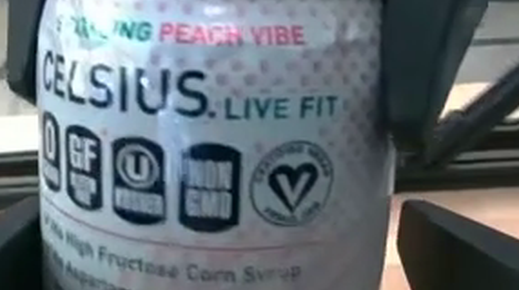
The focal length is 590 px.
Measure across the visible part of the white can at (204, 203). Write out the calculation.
Actual size ≈ 4.8 cm
Edges: (42, 203), (389, 203)
Apparent size = 389 − 42 = 347 px
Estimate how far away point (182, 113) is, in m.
0.07
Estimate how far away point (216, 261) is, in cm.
7.2
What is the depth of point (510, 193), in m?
0.46
